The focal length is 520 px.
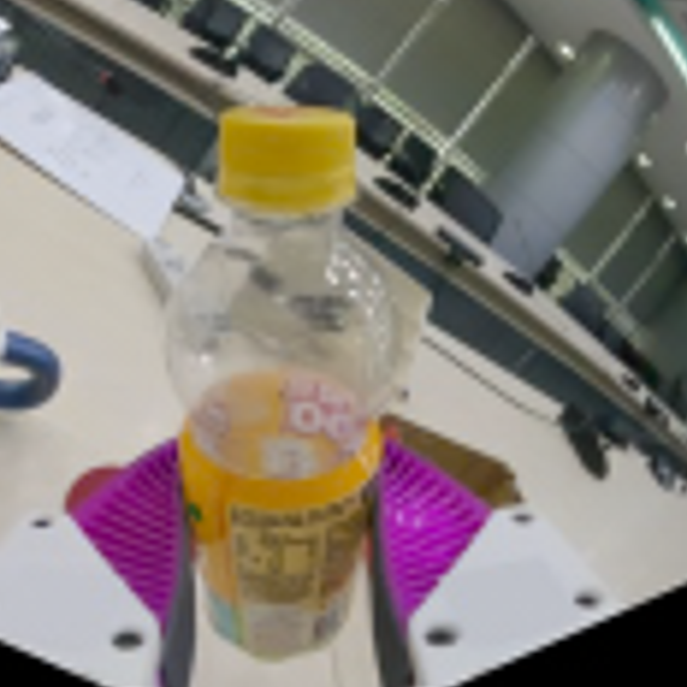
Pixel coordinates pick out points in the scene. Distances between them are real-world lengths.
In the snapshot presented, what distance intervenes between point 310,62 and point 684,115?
378.2cm

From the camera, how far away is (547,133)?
13.292 ft

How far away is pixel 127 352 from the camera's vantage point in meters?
0.407

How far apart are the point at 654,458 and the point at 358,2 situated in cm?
500.2

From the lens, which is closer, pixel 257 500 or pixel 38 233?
pixel 257 500

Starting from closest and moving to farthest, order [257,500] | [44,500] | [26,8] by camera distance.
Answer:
1. [257,500]
2. [44,500]
3. [26,8]

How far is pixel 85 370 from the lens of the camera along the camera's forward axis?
35.8cm

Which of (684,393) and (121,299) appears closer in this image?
(121,299)

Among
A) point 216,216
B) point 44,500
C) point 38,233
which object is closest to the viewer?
point 44,500

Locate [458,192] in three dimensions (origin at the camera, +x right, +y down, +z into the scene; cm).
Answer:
(81.3, -100.6, 340.0)

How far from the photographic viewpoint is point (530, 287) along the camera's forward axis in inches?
103.37

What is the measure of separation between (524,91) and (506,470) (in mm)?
6486

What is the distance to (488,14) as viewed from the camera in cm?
498.3

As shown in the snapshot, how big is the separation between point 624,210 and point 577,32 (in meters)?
3.554

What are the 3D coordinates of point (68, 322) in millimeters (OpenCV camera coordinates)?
(-220, -10, 376)

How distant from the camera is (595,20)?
365.9cm

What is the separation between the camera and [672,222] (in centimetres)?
733.5

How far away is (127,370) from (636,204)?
8407mm

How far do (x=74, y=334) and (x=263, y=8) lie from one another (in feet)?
16.981

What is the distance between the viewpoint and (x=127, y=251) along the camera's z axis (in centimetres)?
50.9

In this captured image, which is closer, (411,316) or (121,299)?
(121,299)

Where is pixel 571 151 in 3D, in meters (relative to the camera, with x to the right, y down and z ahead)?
(2.036, -1.557, 3.973)

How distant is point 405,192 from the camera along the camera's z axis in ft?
7.059
